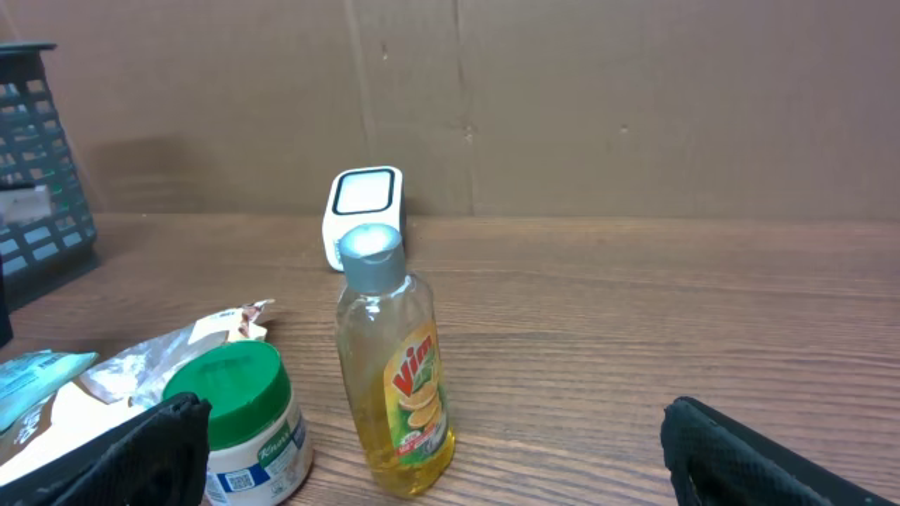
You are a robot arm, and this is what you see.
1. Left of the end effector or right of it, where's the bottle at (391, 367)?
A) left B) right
A
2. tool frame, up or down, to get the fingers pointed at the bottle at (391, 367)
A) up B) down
B
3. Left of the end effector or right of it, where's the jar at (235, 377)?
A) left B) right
A
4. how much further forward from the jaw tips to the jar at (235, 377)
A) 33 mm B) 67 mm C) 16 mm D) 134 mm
D
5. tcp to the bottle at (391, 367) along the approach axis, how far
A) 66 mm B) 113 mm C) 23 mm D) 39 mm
B
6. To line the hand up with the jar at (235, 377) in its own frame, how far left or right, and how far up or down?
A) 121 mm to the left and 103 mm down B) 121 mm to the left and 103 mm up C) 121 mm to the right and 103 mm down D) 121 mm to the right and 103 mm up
A
